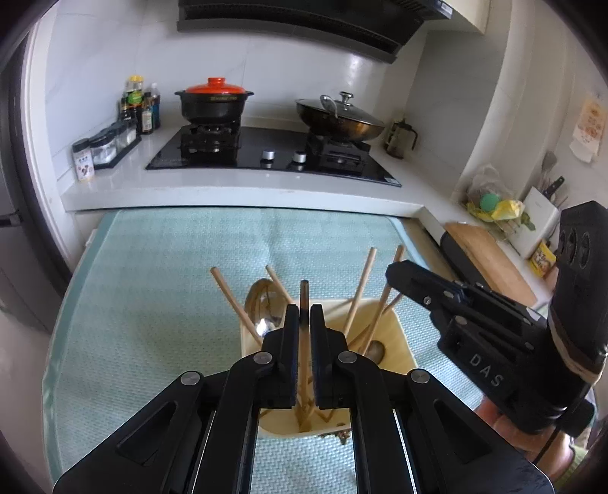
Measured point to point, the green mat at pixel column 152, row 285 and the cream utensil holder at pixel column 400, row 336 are 37.1 centimeters apart.
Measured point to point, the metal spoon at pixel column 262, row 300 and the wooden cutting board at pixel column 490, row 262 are 57.8 centimeters apart.
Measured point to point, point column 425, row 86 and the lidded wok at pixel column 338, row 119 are 63.3 centimeters apart.
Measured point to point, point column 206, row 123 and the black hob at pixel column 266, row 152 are 22.6 centimeters apart.
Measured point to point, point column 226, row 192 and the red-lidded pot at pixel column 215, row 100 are 30.5 centimeters apart.
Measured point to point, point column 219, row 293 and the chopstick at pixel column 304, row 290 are 25.6 centimeters apart.
